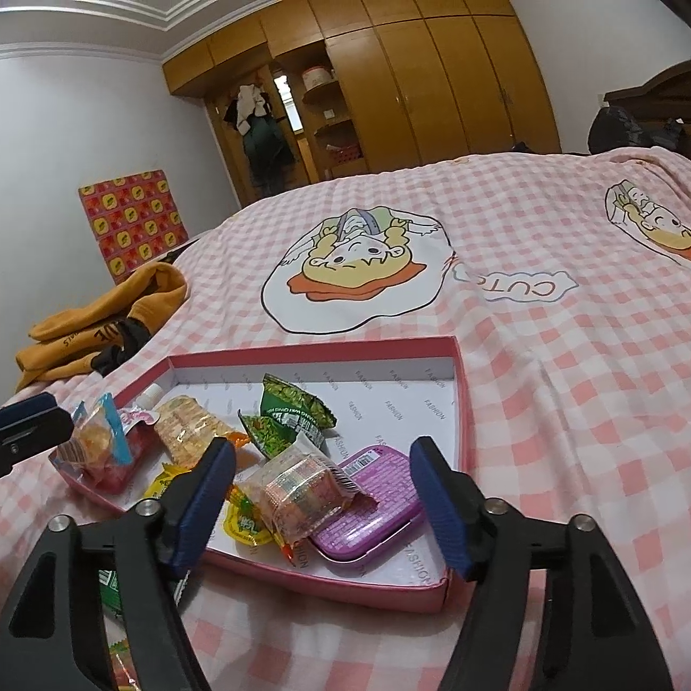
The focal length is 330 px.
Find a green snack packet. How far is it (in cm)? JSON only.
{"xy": [292, 406], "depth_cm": 18.5}
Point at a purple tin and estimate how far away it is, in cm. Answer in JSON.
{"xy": [366, 529], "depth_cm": 11.8}
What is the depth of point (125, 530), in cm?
6.1
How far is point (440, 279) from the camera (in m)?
0.344
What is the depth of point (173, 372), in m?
0.322
